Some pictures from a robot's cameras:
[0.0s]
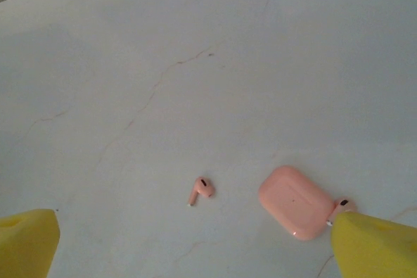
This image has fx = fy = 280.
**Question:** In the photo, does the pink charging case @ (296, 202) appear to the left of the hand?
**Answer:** no

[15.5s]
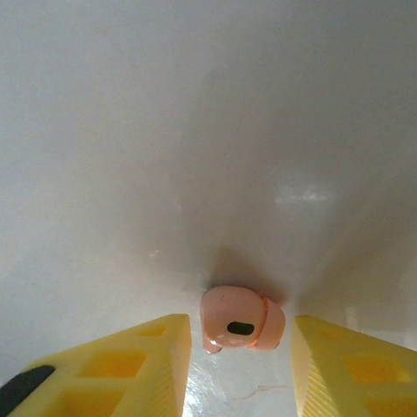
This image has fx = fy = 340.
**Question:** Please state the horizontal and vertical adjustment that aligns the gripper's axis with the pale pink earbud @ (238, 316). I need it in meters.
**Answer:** left by 0.001 m / up by 0.012 m

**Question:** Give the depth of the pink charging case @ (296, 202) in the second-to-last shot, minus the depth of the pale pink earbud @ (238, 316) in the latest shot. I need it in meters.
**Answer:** 0.150 m

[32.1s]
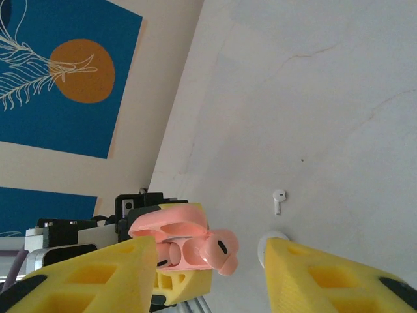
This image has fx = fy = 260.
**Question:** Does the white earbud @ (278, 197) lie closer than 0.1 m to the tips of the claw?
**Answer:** no

